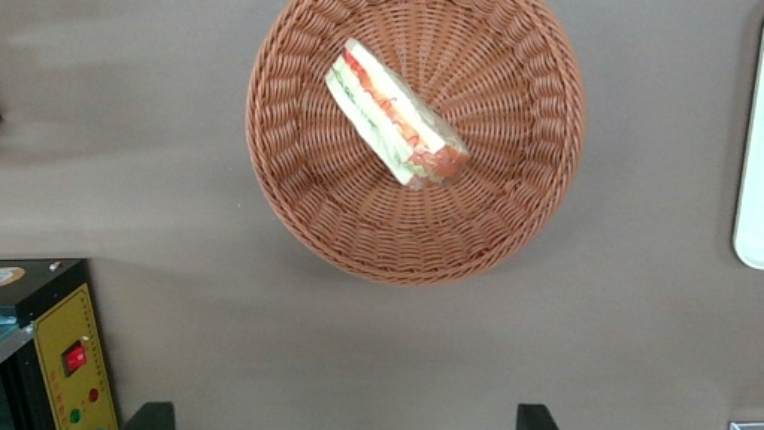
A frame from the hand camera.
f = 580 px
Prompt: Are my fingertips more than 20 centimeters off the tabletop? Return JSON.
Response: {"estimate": true}

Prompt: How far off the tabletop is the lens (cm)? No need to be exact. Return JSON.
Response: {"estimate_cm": 56}

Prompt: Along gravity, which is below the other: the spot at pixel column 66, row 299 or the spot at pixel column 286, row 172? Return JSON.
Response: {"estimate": "spot at pixel column 286, row 172"}

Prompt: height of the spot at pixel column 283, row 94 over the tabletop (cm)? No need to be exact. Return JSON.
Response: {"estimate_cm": 3}

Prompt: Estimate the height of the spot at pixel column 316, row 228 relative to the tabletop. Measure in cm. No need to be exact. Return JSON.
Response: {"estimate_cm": 4}

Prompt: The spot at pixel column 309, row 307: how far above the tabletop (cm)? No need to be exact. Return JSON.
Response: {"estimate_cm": 0}

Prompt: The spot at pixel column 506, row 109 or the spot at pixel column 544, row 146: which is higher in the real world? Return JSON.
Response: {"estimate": "spot at pixel column 544, row 146"}

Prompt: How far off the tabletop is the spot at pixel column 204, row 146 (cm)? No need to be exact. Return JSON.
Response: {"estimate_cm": 0}

